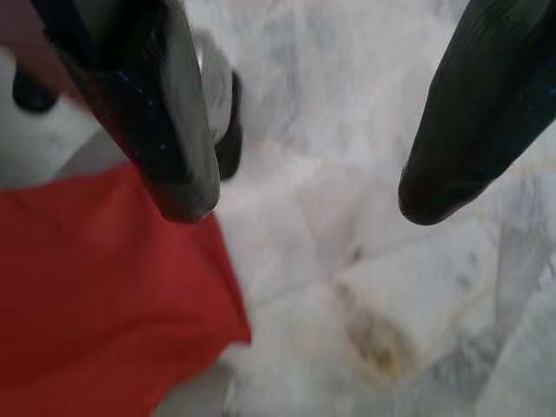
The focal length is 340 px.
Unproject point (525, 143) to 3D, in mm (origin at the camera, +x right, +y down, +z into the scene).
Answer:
(45, -13, 63)

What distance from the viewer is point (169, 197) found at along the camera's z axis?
7.6 cm

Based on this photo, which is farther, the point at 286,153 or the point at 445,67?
the point at 286,153

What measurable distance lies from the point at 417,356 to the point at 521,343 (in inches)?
8.75

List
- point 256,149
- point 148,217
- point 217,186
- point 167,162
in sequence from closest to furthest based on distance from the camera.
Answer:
1. point 167,162
2. point 217,186
3. point 148,217
4. point 256,149

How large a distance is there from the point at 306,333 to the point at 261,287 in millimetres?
124

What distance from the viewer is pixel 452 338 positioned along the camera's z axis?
679mm

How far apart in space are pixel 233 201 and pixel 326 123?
0.22 meters

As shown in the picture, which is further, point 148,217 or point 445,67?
point 148,217

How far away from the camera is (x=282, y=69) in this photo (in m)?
0.60

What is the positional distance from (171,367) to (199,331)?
71mm

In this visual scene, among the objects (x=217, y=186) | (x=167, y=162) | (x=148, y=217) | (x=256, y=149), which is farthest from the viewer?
(x=256, y=149)

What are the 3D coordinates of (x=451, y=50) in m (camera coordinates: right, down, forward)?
(0.037, -0.035, 0.073)

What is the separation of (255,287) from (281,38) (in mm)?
451

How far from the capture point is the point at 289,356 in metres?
0.66

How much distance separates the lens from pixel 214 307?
1.765ft

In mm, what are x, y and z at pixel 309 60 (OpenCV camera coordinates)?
(52, -270, 606)

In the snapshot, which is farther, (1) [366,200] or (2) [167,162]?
(1) [366,200]

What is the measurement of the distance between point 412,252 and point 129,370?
514 mm

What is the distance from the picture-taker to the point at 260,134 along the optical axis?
0.61 m

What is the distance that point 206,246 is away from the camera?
1.818ft

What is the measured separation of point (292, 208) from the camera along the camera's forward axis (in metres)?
0.63

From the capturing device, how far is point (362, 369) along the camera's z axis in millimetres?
670
